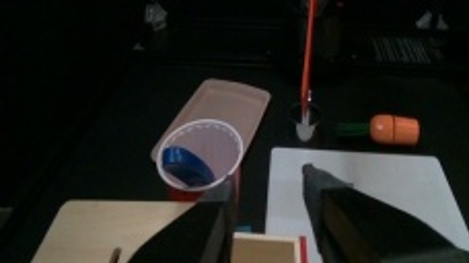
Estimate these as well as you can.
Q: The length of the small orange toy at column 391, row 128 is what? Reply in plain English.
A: Measured end to end, the small orange toy at column 391, row 128 is approximately 80 mm.
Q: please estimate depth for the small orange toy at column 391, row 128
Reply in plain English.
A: Measured from the camera, the small orange toy at column 391, row 128 is 532 mm away.
